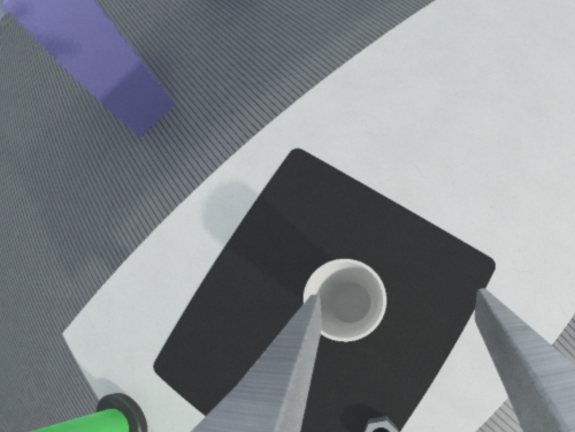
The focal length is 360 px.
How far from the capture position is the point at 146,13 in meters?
1.982

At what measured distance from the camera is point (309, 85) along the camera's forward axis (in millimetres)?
1542

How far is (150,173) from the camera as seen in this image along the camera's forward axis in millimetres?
1604

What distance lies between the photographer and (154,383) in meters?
0.467

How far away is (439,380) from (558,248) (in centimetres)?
24.3

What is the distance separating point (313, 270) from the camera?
458 mm

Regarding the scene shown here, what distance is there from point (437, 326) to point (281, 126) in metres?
0.355

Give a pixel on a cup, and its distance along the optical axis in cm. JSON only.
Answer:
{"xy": [347, 298], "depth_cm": 43.5}

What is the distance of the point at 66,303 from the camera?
5.059 feet

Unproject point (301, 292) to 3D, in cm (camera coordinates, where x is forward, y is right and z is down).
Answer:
(45.4, 1.7, 9.7)

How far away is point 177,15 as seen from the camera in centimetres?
189.6

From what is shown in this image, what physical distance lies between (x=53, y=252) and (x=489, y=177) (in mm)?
1956

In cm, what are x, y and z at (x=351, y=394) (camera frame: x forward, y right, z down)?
(40.7, 7.1, 22.3)

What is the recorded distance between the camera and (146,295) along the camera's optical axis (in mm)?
503

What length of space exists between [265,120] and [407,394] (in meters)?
1.337
